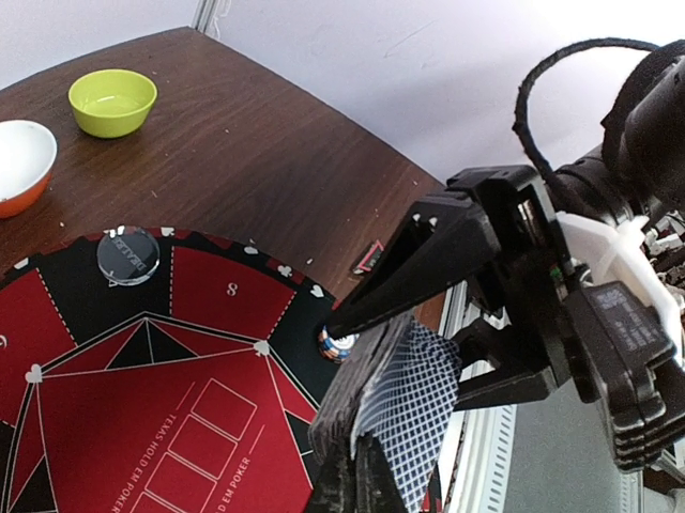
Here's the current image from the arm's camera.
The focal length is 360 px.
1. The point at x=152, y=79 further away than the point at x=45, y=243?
yes
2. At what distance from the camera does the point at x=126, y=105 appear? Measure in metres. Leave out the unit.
0.377
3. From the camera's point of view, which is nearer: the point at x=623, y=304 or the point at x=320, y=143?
point at x=623, y=304
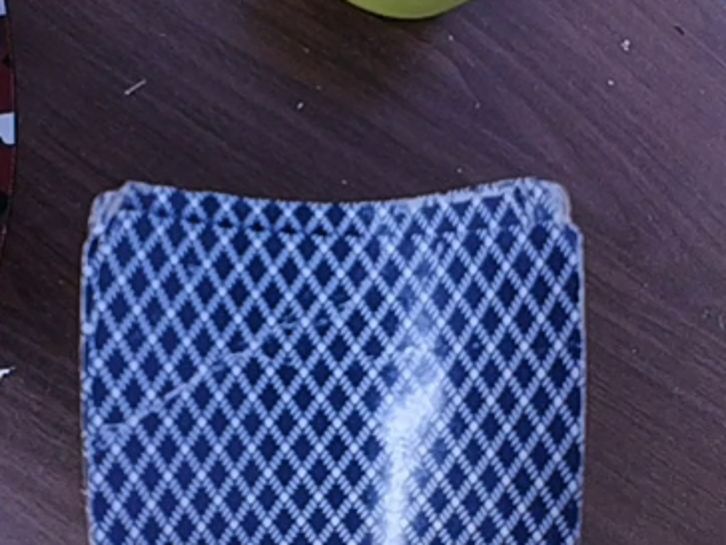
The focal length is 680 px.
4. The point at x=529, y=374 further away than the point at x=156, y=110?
no
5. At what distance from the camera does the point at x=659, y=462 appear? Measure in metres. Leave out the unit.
0.311
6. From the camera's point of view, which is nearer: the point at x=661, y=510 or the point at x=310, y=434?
point at x=310, y=434
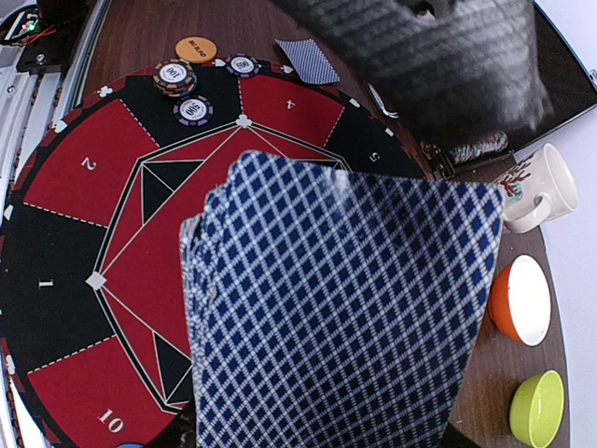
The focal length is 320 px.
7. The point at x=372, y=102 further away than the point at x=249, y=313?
yes
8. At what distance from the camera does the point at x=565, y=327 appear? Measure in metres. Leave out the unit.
0.425
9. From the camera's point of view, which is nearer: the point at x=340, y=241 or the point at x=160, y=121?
point at x=340, y=241
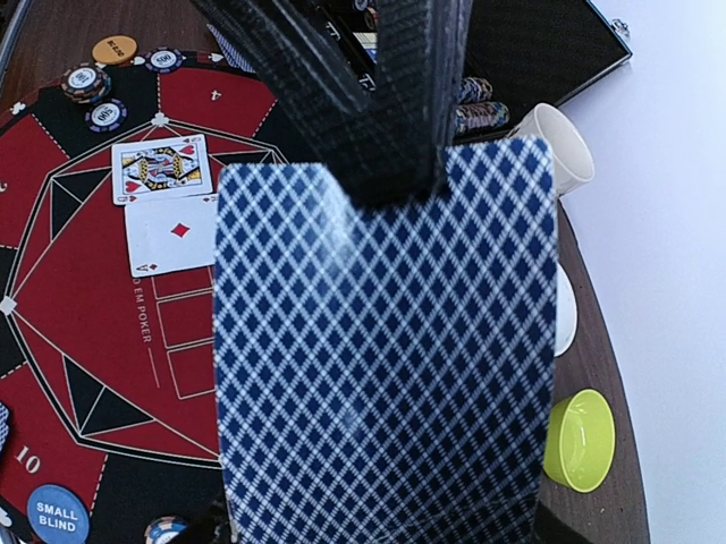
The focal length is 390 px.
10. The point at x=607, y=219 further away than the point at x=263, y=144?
yes
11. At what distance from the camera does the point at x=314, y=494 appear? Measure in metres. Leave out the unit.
0.062
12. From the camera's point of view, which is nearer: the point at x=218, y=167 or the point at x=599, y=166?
point at x=218, y=167
